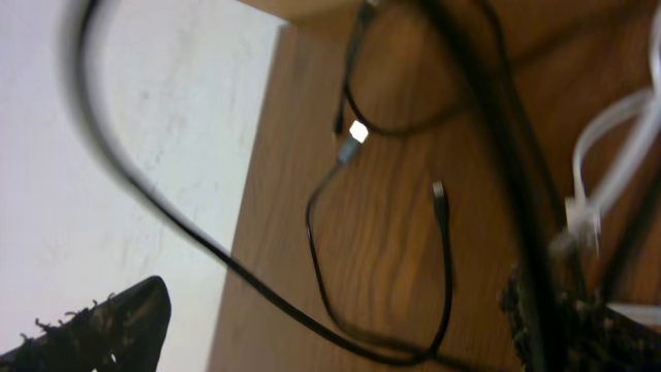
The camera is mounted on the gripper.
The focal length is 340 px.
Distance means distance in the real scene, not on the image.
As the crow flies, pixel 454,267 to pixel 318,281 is 16.1cm.
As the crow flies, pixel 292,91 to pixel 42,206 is 34.4cm.
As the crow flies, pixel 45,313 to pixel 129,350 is 49.3cm.
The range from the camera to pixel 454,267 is 23.2cm.
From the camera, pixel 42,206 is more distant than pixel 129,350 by 32.8cm.
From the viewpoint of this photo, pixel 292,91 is 45.2cm away.
